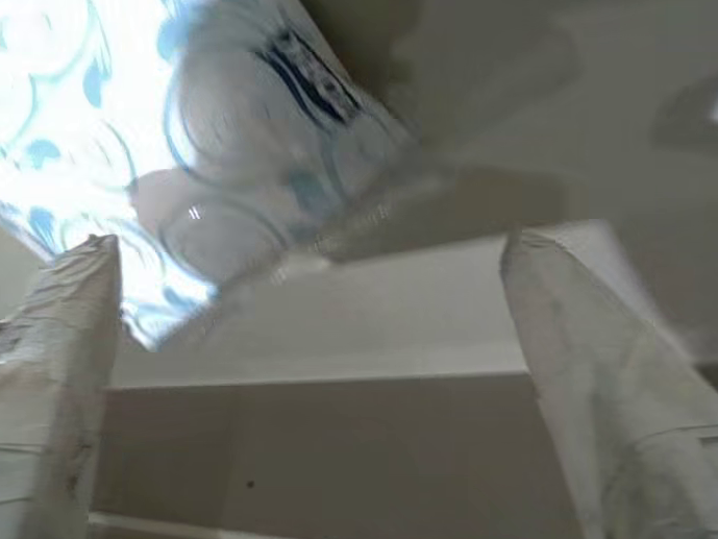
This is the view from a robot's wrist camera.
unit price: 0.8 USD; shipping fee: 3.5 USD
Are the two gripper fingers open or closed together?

The gripper fingers are open, with a wide gap between them.

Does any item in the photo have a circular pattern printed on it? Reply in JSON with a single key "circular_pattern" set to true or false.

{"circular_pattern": true}

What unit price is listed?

The unit price listed is 0.8 USD.

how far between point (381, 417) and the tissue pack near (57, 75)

About 42 cm.

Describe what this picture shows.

Two pale, wrapped-looking gripper fingers are spread apart near a shiny white and blue plastic-wrapped pack, with plain white and grey-brown surfaces behind them.

